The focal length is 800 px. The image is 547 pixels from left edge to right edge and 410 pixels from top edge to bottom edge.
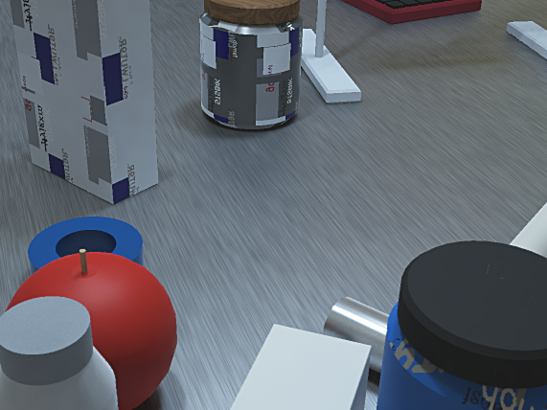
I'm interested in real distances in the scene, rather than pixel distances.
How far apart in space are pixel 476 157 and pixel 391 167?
0.069 metres

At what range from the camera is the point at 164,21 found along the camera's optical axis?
834 mm

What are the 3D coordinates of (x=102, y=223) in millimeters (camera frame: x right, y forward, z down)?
(-97, 460, 11)

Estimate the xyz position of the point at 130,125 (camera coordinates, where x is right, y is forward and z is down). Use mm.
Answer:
(-88, 501, -50)

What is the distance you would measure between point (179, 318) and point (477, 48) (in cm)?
50.6

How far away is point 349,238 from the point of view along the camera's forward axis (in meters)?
0.489

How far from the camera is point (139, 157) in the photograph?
51.7cm

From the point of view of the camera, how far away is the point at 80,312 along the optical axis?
274 millimetres

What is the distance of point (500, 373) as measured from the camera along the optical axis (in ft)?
0.767

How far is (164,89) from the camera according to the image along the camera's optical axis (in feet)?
2.228

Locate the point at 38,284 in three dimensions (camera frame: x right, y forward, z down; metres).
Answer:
(-0.096, 0.334, 0.033)

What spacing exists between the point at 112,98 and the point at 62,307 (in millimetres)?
229

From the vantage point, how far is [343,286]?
0.446m

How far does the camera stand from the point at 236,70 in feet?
1.929

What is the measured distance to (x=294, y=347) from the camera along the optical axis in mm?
330
